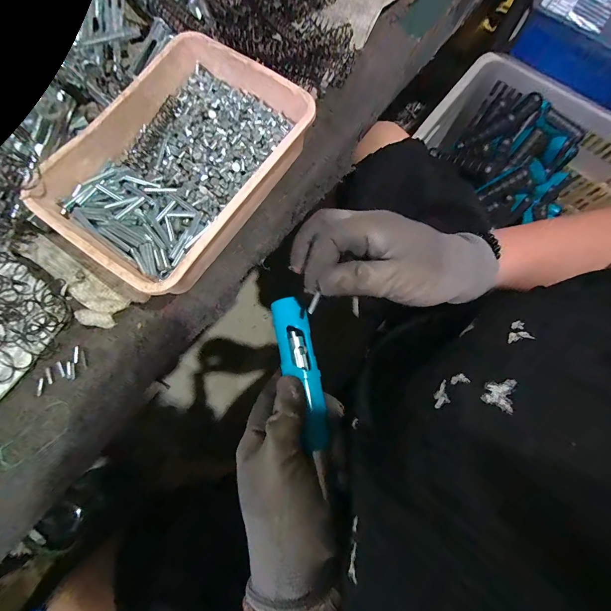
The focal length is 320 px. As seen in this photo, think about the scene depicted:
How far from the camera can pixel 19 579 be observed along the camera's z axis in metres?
0.450

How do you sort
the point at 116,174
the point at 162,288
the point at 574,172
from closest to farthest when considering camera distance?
the point at 162,288 → the point at 116,174 → the point at 574,172

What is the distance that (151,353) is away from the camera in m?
0.247

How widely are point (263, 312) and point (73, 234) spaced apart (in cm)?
61.7

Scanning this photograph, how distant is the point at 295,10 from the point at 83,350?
1.164 feet

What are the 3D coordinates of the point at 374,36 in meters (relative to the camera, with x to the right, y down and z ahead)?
(0.069, -0.271, 0.319)

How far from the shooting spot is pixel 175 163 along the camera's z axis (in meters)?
0.272

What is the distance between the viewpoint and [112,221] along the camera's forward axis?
0.823 feet

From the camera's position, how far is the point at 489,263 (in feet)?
0.799

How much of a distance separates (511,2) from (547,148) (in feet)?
1.377

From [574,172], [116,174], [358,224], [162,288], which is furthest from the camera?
[574,172]

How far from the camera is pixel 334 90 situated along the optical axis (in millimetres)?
304

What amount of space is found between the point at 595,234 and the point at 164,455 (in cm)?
78.6

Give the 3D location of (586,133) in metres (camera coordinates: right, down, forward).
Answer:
(0.579, -0.355, 0.653)

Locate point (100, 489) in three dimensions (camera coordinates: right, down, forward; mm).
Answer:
(-382, 343, 590)

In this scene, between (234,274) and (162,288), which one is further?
(234,274)

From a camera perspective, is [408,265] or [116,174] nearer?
[408,265]

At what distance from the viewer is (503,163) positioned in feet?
2.001

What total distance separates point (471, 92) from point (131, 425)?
1.049m

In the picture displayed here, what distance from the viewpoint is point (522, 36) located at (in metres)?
0.644

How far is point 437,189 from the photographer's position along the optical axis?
38.3 cm

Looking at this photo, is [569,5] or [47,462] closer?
[47,462]

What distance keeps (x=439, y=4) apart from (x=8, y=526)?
59.4 cm
